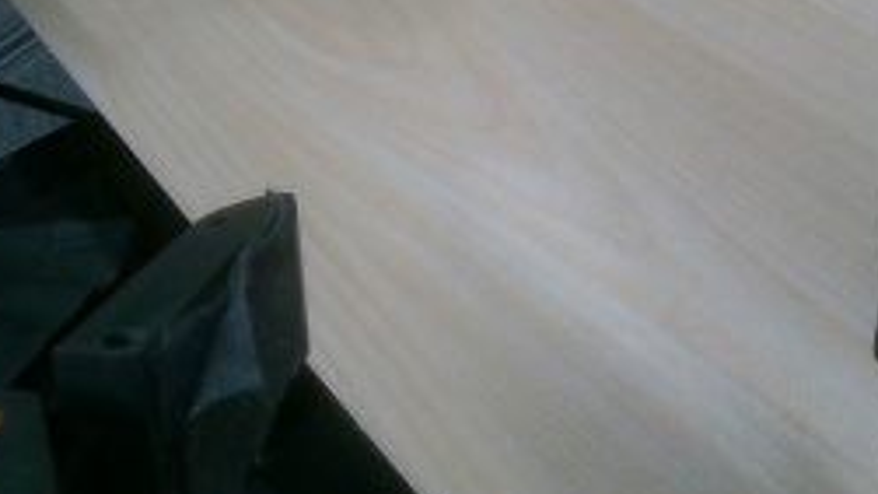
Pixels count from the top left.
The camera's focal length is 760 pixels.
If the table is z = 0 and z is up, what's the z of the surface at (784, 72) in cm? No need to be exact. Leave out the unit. 0
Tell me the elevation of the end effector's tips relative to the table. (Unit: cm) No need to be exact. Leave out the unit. 4
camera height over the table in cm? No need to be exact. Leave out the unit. 14
